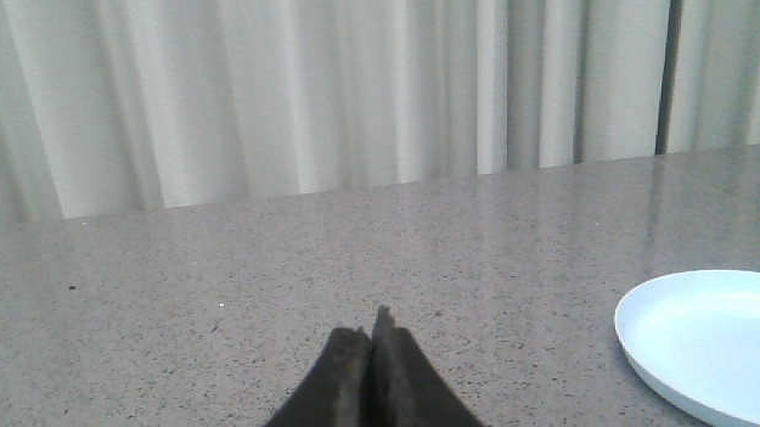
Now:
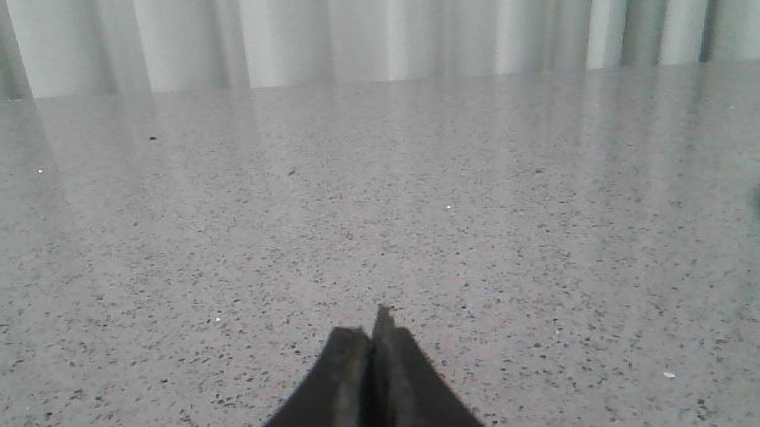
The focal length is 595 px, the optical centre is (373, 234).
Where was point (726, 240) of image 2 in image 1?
[590, 396]
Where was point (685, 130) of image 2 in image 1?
[559, 258]
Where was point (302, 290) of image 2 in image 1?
out of view
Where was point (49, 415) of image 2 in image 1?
out of view
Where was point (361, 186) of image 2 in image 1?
[283, 346]
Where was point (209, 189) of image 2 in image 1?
[137, 358]
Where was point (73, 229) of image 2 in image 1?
[6, 425]
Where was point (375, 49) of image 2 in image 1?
[287, 168]
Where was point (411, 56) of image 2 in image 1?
[321, 173]
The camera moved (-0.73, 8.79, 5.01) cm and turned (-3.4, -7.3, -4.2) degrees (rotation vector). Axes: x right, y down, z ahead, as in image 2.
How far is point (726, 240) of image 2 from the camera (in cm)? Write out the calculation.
In image 1: (590, 396)
Lens distortion: small
Without the rotation = (590, 396) rotated by (3.4, 7.3, 4.2) degrees = (664, 385)
Shift in y = 385 − 240 = 145 px
Pixels from centre = 385 − 234 = 151 px
Depth = (focal length × move down − pixels from centre × move ahead) ÷ shift = (595 × 8.79 − 151 × 5.01) ÷ 145 = (5230.05 − 756.51) ÷ 145 = 4473.54 ÷ 145 = 30.9 cm
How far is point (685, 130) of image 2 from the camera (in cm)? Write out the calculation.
In image 1: (559, 258)
Lens distortion: small
Without the rotation = (559, 258) rotated by (3.4, 7.3, 4.2) degrees = (645, 240)
Shift in y = 240 − 130 = 110 px
Pixels from centre = 240 − 234 = 6 px
Depth = (focal length × move down − pixels from centre × move ahead) ÷ shift = (595 × 8.79 − 6 × 5.01) ÷ 110 = (5230.05 − 30.06) ÷ 110 = 5199.99 ÷ 110 = 47.3 cm
